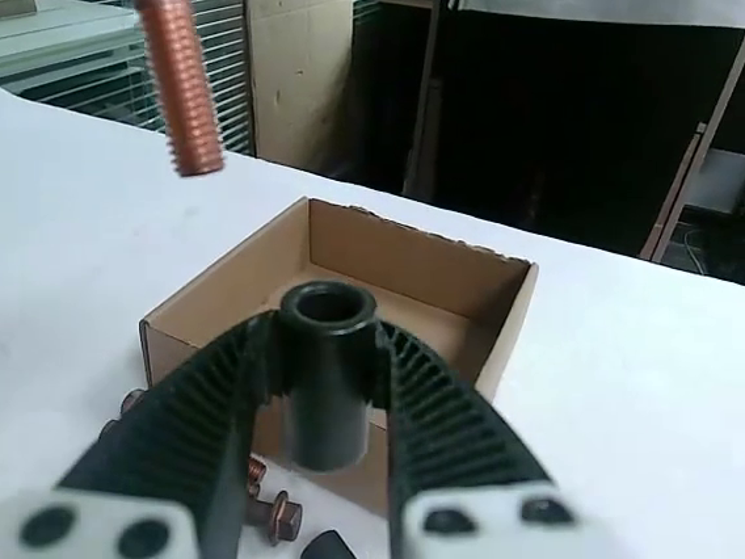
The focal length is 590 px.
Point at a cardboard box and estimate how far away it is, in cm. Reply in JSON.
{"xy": [459, 295], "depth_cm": 36.1}
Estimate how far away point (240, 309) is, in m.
0.346
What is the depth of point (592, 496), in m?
0.266
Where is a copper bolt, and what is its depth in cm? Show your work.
Position in the image: (278, 516)
Edges: (250, 524), (301, 513)
Size in the image = sqrt((301 - 250)^2 + (524 - 513)^2) = 52 px
True size ≈ 2.1 cm
Distance = focal length * true size / size in the image = 590 * 2.1 / 52 = 23.8 cm
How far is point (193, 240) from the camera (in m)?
0.431
